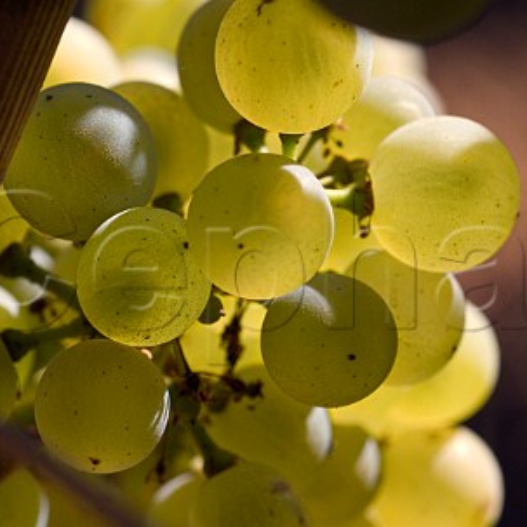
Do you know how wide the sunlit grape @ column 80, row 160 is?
13mm
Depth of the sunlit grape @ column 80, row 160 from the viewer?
157mm
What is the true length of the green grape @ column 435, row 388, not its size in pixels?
18mm
